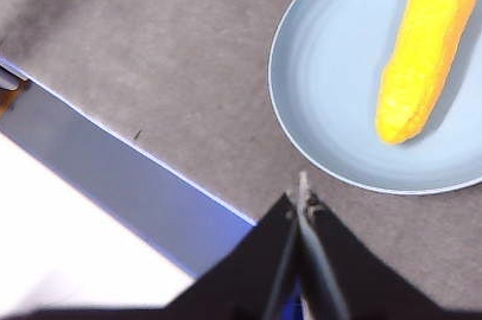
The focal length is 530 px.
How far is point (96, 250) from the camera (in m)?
0.38
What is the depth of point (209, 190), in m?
0.37
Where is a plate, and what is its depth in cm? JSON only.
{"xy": [321, 74], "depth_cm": 37.7}
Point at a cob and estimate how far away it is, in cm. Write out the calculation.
Position in the image: (427, 50)
Edges: (395, 39), (453, 61)
Span in pixels = sqrt((453 - 395)^2 + (61 - 39)^2) = 62 px
Actual span: about 3.8 cm
Distance = focal length * actual span / span in pixels = 530 * 3.8 / 62 = 32.5 cm
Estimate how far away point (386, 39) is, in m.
0.37
